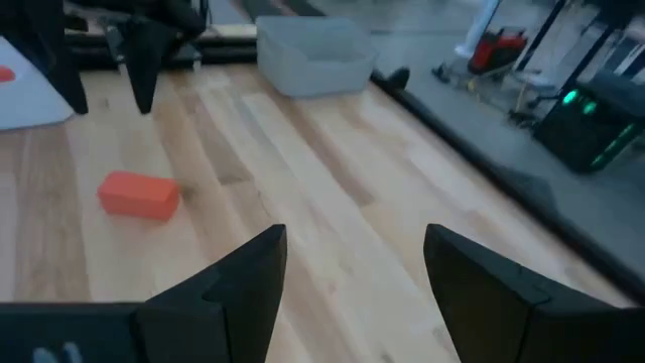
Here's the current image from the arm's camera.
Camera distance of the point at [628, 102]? around 85.5 inches
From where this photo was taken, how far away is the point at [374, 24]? around 146.0 inches
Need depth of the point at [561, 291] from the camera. around 2.5 inches
